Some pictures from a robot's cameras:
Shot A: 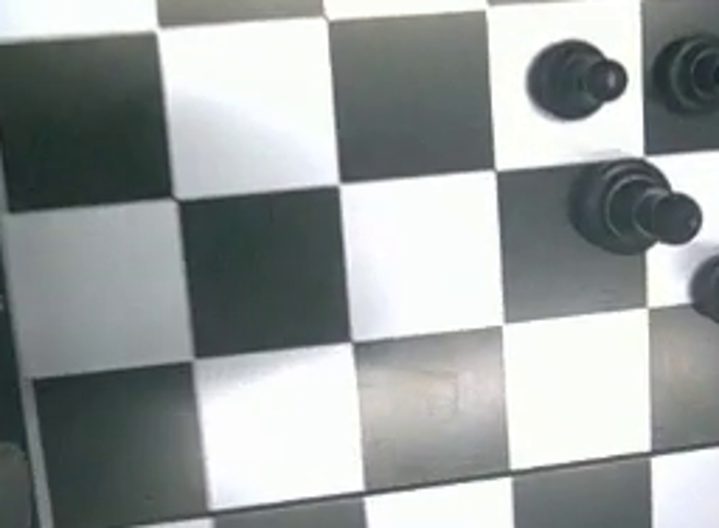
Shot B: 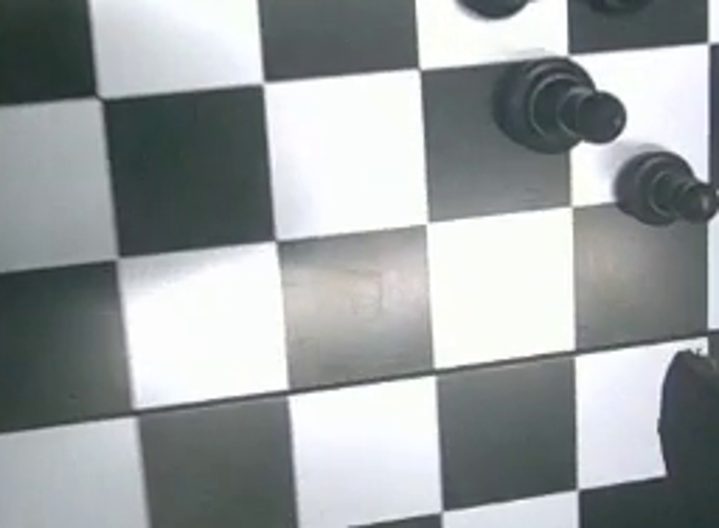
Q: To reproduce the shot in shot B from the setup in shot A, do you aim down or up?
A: Down
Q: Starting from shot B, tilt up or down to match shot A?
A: Up
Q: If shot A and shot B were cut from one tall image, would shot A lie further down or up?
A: Up
